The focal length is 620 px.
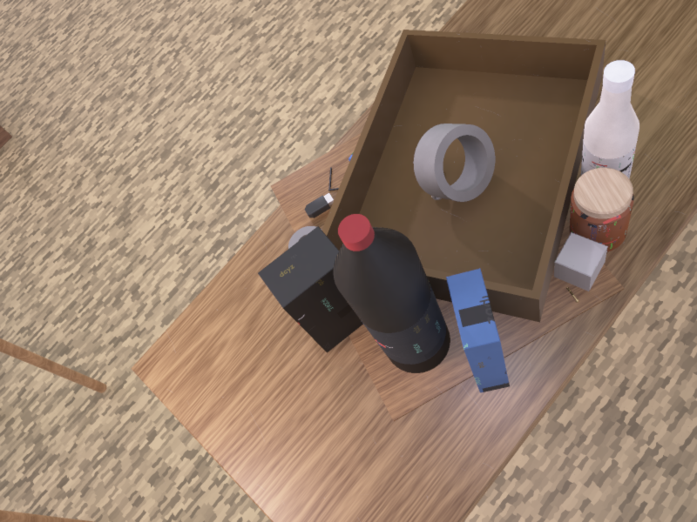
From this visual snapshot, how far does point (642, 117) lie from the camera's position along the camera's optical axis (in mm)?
882

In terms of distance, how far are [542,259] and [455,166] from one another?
238 millimetres

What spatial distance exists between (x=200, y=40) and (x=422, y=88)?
1.652 meters

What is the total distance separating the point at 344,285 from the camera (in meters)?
0.612

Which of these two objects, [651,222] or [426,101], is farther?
[426,101]

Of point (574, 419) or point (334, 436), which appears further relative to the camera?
point (574, 419)

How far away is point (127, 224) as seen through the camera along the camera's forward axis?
2.082 m

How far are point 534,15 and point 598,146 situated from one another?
0.397m

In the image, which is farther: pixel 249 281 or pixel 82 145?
pixel 82 145

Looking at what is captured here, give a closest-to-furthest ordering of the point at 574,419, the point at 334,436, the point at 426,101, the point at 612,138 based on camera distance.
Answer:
the point at 612,138, the point at 334,436, the point at 426,101, the point at 574,419

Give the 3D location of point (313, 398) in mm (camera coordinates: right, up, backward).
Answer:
(-47, -185, -834)

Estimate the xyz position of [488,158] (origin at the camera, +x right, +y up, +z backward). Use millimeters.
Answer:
(193, 141, -859)

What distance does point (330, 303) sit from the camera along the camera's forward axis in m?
0.767

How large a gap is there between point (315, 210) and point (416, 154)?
0.184 m

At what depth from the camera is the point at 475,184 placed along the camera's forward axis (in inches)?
34.06

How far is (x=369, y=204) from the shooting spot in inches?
36.99

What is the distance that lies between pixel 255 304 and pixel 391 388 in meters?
0.248

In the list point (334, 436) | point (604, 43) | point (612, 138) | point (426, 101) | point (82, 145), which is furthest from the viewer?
point (82, 145)

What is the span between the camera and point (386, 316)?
63.1 cm

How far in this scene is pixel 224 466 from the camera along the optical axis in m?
0.827

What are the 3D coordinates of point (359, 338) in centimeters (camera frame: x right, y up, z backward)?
(1.5, -10.6, -85.1)

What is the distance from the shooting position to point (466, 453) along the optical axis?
0.749m

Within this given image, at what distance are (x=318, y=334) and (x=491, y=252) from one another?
10.27 inches
